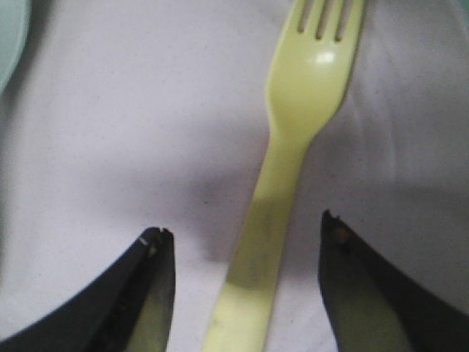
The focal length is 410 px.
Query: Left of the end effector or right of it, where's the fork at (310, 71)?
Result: Right
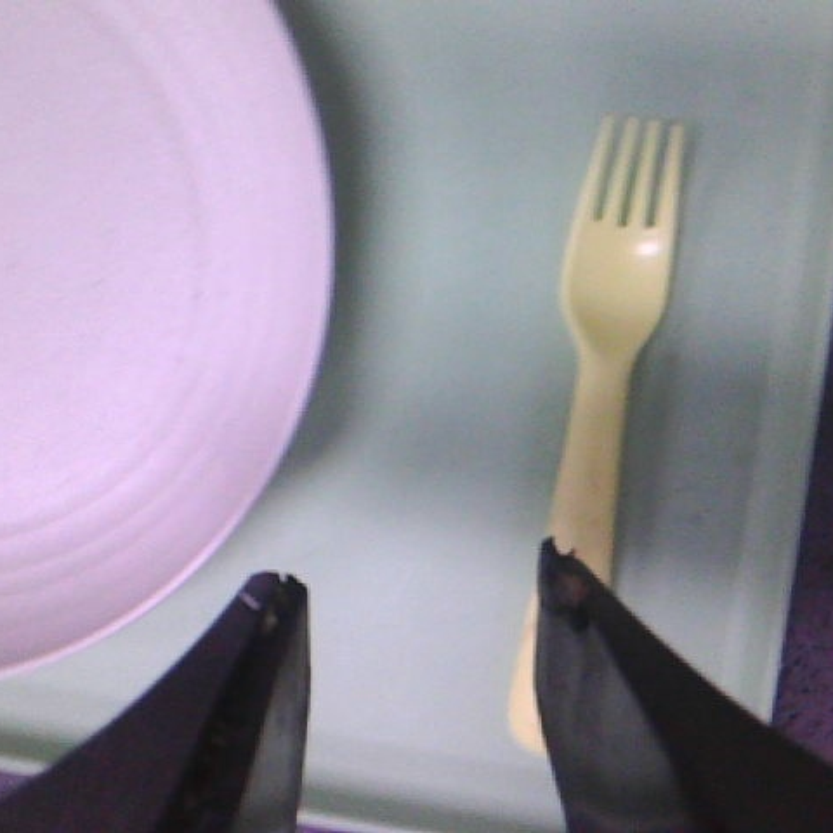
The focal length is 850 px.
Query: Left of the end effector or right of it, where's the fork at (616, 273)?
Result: Right
